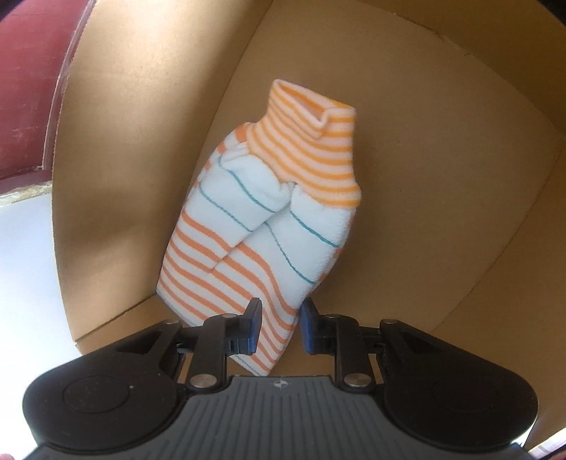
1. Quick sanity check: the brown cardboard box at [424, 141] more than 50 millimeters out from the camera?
yes
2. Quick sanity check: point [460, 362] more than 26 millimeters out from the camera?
yes
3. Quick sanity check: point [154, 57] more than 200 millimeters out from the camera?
no
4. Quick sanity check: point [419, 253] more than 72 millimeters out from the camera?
yes
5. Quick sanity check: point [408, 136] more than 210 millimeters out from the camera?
no
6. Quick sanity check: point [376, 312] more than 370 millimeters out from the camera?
no
